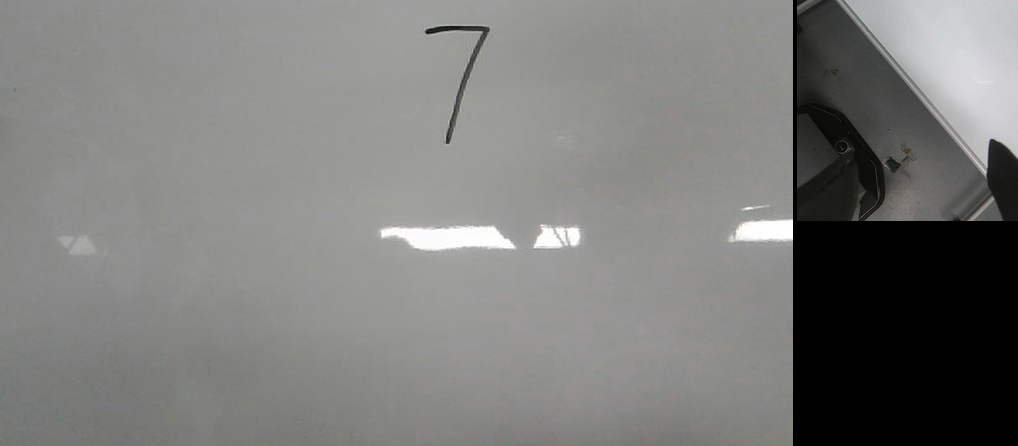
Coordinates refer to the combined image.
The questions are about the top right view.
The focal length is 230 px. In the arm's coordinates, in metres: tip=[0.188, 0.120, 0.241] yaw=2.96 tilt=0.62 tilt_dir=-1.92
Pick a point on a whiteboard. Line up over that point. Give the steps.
Whiteboard: at (981, 55)
Spot straight below the gripper: (900, 165)
Gap right in the picture ≈ 0.104 m
Gap up in the picture ≈ 0.150 m
Picture right, in the arm's axes = (cos(yaw), sin(yaw)) = (cos(2.96), sin(2.96)) = (-0.984, 0.181)
Picture up, in the arm's axes = (-sin(yaw), cos(yaw)) = (-0.181, -0.984)
Move = gap right × picture right + gap up × picture up = 0.104 × (-0.984, 0.181) + 0.150 × (-0.181, -0.984) = (-0.129, -0.129) m
Goal = tip + move = (0.188, 0.120) + (-0.129, -0.129) = (0.059, -0.009) m
Length of the move = √((-0.129)² + (-0.129)²) = 0.182 m
Lined up to begin with (within 0.02 m)? 0.182 ≥ 0.02, so no
